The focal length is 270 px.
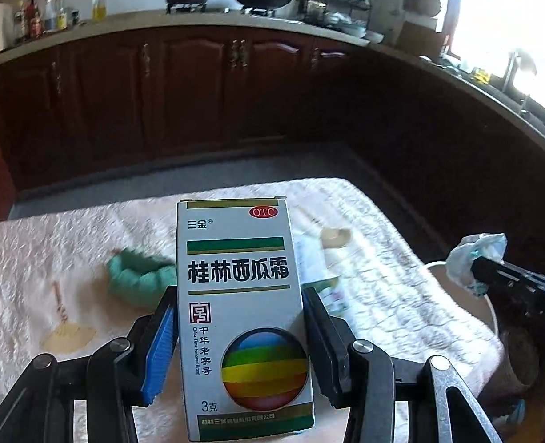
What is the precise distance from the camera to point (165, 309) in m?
0.090

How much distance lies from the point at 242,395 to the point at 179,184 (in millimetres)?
1309

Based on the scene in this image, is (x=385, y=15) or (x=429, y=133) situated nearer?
(x=429, y=133)

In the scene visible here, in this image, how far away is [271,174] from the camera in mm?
1488

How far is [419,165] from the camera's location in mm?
1316

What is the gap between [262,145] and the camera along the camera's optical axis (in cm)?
155.7

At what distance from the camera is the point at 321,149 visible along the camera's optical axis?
1770mm

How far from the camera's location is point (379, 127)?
1488 mm

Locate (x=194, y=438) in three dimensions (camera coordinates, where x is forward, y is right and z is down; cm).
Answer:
(7.5, -2.6, 8.0)

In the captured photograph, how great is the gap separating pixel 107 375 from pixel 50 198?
4.721 feet

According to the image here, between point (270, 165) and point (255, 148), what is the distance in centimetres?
13.0

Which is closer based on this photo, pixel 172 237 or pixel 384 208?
pixel 172 237

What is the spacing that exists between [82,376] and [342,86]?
1.756 metres

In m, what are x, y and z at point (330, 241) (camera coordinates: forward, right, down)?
(0.403, 0.086, 0.030)

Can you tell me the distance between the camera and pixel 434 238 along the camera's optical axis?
1.308 metres

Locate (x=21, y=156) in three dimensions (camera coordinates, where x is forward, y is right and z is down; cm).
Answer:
(84.9, -114.9, -32.1)

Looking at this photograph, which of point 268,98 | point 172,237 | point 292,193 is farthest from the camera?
point 268,98

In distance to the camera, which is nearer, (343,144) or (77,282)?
(77,282)

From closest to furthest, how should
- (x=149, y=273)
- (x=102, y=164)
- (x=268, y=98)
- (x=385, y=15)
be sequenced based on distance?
(x=149, y=273) → (x=102, y=164) → (x=268, y=98) → (x=385, y=15)

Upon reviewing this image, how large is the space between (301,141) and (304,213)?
1.329 meters

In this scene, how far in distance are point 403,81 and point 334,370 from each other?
61.92 inches

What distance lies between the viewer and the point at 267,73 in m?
1.241

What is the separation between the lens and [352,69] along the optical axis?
143.9 centimetres
